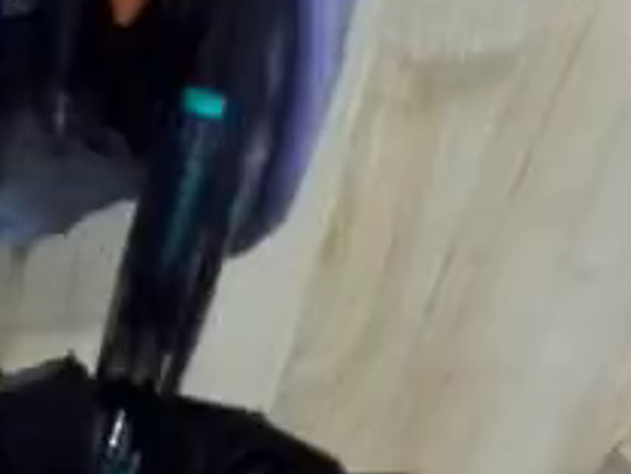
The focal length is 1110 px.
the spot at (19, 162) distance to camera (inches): 9.9
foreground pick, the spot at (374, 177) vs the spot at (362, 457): spot at (374, 177)
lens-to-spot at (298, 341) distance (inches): 14.3
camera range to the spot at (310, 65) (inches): 8.1
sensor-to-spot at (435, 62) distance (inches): 13.0
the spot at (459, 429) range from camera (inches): 16.4
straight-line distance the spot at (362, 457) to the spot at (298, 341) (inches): 2.6
